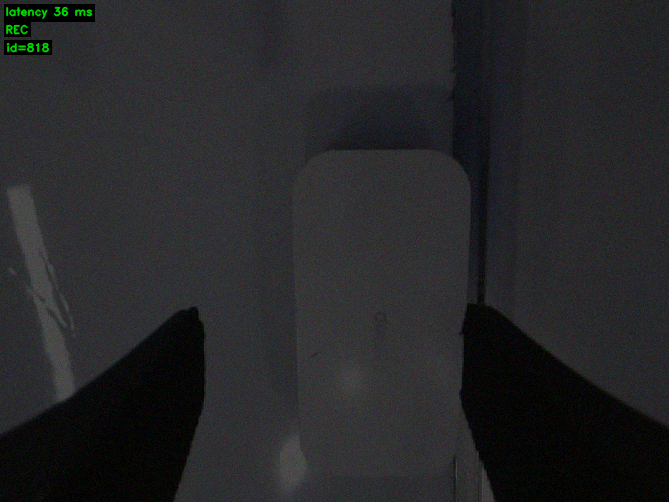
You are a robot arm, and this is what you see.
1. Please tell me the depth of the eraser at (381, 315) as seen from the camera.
Somewhere near 0.185 m.
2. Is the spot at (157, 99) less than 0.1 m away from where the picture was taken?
No.
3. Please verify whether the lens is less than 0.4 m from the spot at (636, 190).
Yes.
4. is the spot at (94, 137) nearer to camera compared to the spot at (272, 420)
Yes.
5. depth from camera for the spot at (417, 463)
0.209 m or so.
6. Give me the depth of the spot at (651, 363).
0.227 m.
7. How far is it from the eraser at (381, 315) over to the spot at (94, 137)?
Somewhere around 0.129 m.
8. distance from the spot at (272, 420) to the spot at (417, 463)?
approx 0.067 m
